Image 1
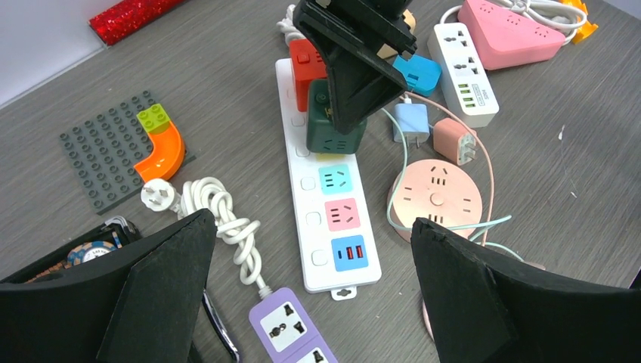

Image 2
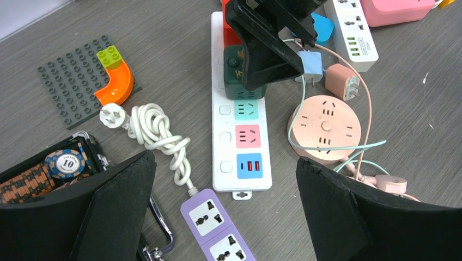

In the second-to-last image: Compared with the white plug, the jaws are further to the right in the image.
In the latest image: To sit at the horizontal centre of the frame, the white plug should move right.
